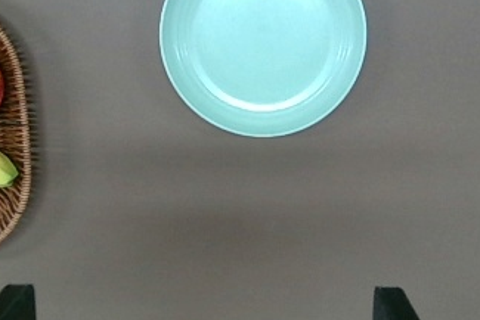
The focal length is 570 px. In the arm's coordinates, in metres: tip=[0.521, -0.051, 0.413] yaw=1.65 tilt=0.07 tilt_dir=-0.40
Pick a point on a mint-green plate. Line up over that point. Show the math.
Mint-green plate: at (265, 33)
Going straight down, the gripper lands at: (245, 82)
Error right in the image ≈ 0.020 m
Error up in the image ≈ 0.049 m
Image right, in the arm's axes = (cos(yaw), sin(yaw)) = (cos(1.65), sin(1.65)) = (-0.079, 0.997)
Image up, in the arm's axes = (-sin(yaw), cos(yaw)) = (-0.997, -0.079)
Move = error right × image right + error up × image up = 0.020 × (-0.079, 0.997) + 0.049 × (-0.997, -0.079) = (-0.050, 0.016) m
New position = tip + move = (0.521, -0.051) + (-0.050, 0.016) = (0.471, -0.035) m
Distance to move = √((-0.050)² + 0.016²) = 0.052 m
Lined up before moving (within 0.02 m)? 0.052 ≥ 0.02, so no
